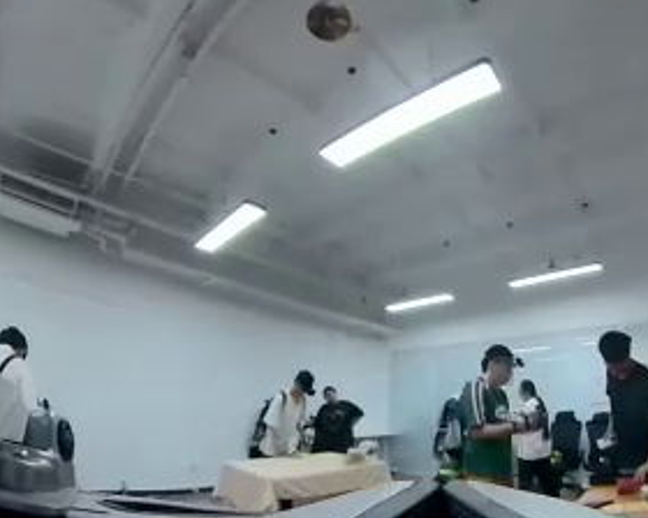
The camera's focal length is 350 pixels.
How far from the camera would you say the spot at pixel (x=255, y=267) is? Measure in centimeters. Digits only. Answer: 472.8
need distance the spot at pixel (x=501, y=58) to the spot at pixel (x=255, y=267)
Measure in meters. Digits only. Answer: 3.656
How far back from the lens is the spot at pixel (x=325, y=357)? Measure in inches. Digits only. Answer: 219.6
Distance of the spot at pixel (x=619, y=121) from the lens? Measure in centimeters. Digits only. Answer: 228.2
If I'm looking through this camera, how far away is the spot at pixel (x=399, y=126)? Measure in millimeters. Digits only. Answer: 1907
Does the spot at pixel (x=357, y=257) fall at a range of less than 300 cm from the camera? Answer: No
